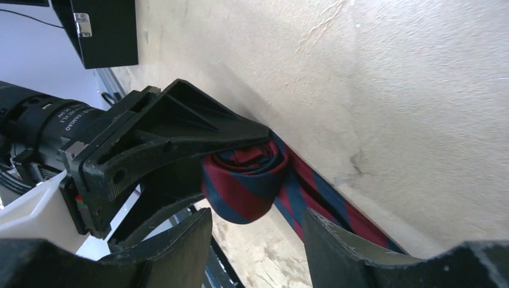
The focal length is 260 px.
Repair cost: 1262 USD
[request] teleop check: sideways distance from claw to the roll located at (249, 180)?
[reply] For the roll located at (249, 180): 0.4 centimetres to the left.
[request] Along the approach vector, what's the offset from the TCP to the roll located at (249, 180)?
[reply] Still 2.9 centimetres.
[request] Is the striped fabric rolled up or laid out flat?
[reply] It is partly rolled up, with a length still extending out flat.
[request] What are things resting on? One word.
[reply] Table
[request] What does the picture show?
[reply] A black robot gripper holds the rolled part of a red and navy striped strip of fabric, seen from a wrist camera above a pale, marked surface.
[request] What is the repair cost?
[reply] The repair cost is 1262 USD.
